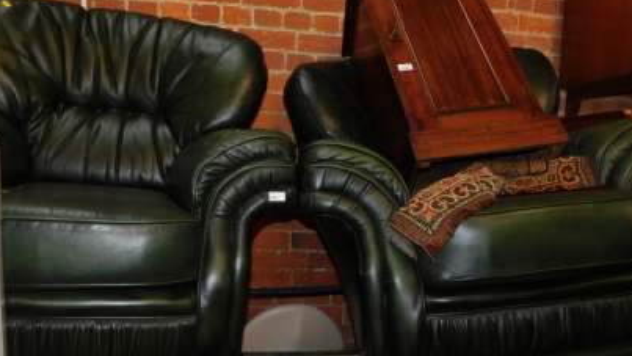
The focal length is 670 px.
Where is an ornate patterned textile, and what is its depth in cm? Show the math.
Pixel: (480, 195)
Opposite edges: (386, 229), (592, 157)
Size in the image = √((592 − 386)² + (229 − 157)²) = 218 px
Actual size ≈ 50.3 cm
Distance = focal length × actual size / size in the image = 670 × 50.3 / 218 = 154.6 cm
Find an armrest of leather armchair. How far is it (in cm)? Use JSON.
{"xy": [231, 218], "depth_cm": 152.0}
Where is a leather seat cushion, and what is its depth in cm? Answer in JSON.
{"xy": [546, 240], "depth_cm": 150.1}
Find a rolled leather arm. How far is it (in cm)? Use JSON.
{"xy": [378, 259], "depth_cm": 152.5}
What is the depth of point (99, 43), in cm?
209.0
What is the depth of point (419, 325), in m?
1.492
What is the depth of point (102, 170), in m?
1.965
